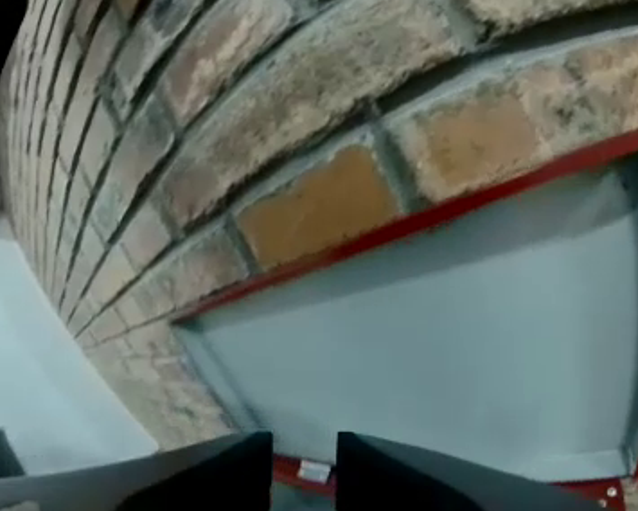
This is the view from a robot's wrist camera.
depth excess of the spot at <94, 420> over the spot at <81, 290> (metres):
0.40
lens-to-spot at <194, 281> distance (metres):
0.25
camera range gap the spot at <256, 393> over the spot at <387, 200> (metres):
0.11
closest to lens, the spot at <408, 340> or the spot at <97, 357>:
spot at <408, 340>
